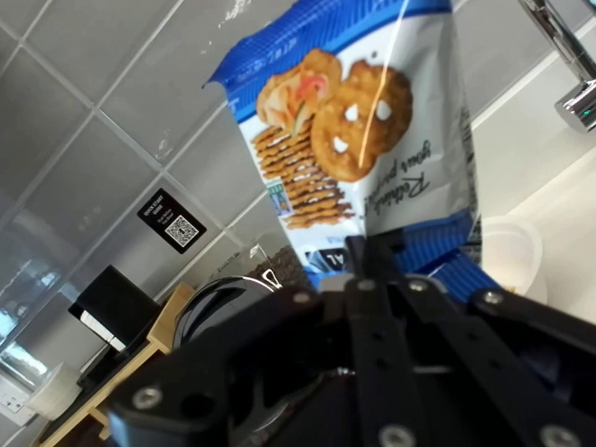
point-to-point distance the point at (20, 73)–the pack located at (352, 124) - 49.8cm
point-to-point distance the point at (537, 209)–the point at (43, 49) - 55.4cm
point-to-point distance the point at (126, 311)–the point at (142, 187) - 14.8cm
point-to-point distance the point at (33, 140)–the point at (361, 359) - 55.6cm
